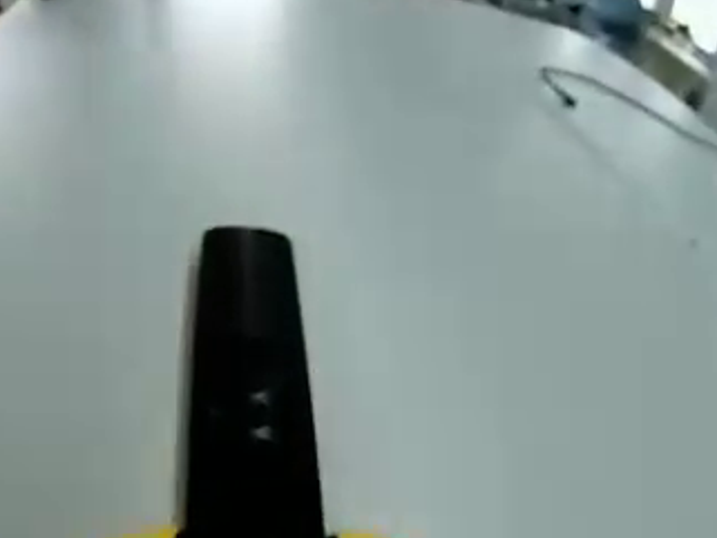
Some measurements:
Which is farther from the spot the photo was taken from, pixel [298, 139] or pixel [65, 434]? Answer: pixel [298, 139]
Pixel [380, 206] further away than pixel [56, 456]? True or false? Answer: true
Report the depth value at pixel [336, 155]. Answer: 26.6 cm
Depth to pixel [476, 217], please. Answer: 25.1 cm
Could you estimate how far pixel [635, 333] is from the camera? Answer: 21.6 cm
